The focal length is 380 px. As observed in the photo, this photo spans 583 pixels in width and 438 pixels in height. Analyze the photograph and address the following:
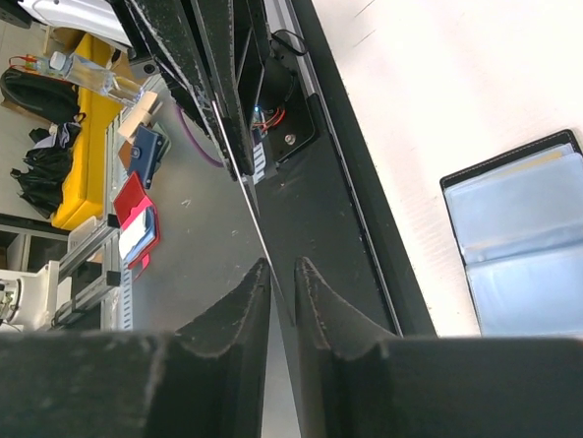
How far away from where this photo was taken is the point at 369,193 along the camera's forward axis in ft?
1.314

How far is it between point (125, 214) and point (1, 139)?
7.306 feet

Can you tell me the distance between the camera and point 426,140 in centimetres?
37.0

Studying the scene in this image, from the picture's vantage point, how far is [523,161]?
306mm

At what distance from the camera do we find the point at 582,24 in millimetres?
303

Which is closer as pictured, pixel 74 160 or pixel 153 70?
pixel 153 70

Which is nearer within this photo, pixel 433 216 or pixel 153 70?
pixel 153 70

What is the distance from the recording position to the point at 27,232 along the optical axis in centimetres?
226.0

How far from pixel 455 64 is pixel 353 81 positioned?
0.386 ft

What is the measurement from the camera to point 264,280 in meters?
0.119

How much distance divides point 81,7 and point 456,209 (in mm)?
425

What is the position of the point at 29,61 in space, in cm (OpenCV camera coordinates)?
(-174.3, -104.4, 249.8)

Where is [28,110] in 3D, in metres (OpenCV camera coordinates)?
(-1.704, -0.699, 2.433)

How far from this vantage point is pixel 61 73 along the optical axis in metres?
0.745

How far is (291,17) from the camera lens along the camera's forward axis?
53.9 cm

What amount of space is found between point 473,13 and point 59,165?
244.5 cm

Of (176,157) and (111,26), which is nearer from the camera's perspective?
(111,26)

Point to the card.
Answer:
(250, 200)
